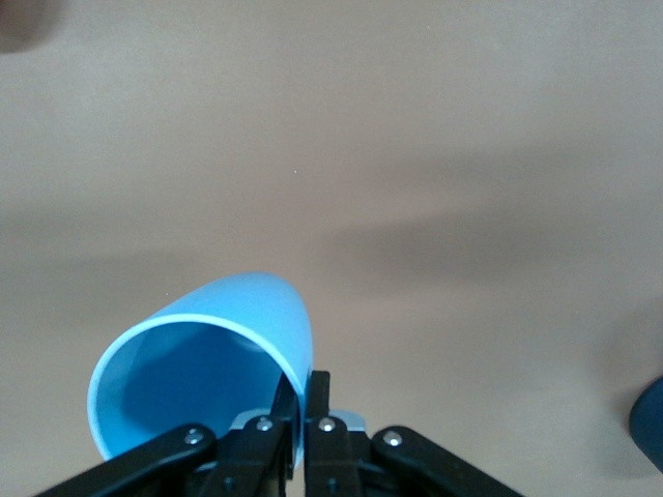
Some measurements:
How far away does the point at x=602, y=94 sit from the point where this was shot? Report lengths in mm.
396
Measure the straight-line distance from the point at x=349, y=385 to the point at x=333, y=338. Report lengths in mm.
74
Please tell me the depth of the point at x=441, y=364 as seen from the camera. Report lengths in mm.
503
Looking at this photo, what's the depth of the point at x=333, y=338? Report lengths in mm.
482
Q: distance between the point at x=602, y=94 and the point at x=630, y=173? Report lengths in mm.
93
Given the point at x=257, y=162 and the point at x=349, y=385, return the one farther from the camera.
point at x=349, y=385
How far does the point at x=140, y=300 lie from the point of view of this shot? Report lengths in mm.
454
